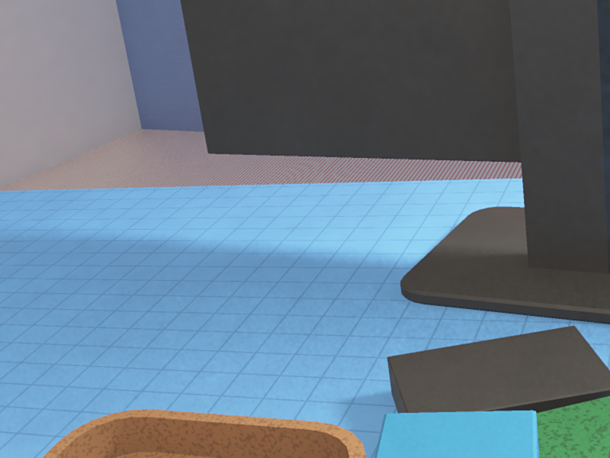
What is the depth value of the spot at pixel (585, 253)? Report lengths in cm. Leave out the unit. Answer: 68.3
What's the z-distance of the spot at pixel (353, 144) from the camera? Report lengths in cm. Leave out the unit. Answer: 77.5
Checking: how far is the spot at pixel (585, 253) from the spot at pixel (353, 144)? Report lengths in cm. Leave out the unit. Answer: 19.4
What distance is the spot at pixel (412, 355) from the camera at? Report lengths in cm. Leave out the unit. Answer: 57.9
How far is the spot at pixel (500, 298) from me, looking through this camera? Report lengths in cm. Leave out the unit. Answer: 66.9
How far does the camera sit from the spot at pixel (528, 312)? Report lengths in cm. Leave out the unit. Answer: 65.8
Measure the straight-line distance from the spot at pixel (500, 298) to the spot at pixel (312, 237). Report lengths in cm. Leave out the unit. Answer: 22.2
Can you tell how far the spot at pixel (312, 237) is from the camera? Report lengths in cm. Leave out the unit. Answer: 85.1
